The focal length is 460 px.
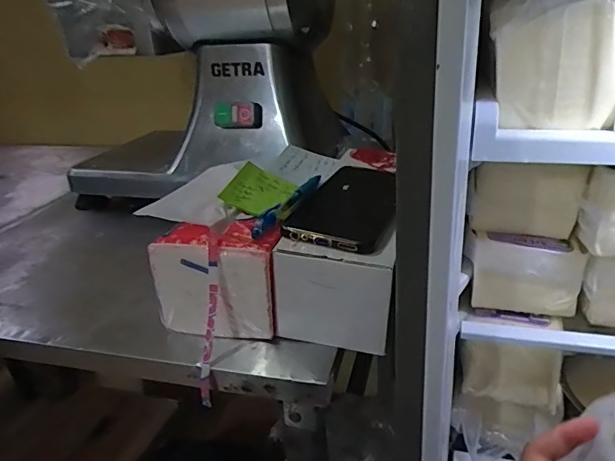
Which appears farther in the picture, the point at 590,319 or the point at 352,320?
the point at 590,319

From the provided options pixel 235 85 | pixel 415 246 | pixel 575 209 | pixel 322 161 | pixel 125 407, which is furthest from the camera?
pixel 125 407

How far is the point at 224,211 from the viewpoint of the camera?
398 mm

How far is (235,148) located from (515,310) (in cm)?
39.0

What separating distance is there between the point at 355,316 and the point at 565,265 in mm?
218

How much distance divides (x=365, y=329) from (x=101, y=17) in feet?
1.888

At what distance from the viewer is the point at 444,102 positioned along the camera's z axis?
26.5cm

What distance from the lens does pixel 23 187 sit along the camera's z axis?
0.825m

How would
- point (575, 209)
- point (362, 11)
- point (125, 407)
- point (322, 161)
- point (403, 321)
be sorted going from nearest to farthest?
point (403, 321) → point (575, 209) → point (322, 161) → point (362, 11) → point (125, 407)

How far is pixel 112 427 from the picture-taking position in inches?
40.77

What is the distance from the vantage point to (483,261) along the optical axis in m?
0.447

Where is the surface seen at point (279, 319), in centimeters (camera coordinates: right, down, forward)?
(-2.2, 7.2, 37.4)

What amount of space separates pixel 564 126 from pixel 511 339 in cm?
20.4

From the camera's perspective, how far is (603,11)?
12.39 inches

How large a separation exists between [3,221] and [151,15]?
0.343 m

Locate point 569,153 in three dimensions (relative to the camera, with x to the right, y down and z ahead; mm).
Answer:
(207, -61, 351)

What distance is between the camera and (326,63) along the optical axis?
74.9 cm

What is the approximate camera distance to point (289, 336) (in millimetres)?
380

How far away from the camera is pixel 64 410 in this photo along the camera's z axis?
122.4cm

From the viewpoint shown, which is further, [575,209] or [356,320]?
[575,209]

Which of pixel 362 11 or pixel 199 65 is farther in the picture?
pixel 362 11

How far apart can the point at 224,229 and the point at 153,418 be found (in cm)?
81.1

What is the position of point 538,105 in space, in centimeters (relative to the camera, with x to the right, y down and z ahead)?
(18.6, -10.1, 35.8)
